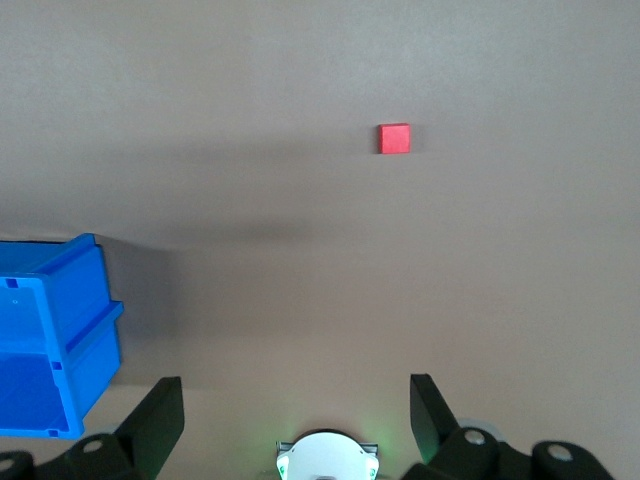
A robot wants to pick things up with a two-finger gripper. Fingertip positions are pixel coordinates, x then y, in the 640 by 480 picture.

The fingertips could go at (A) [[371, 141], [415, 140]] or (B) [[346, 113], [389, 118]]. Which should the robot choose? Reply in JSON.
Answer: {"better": "A", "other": "finger_hits_object"}

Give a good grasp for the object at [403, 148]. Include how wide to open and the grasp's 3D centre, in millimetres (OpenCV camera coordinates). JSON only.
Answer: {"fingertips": [[372, 138], [414, 136]], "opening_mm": 54, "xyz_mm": [93, -136, 506]}

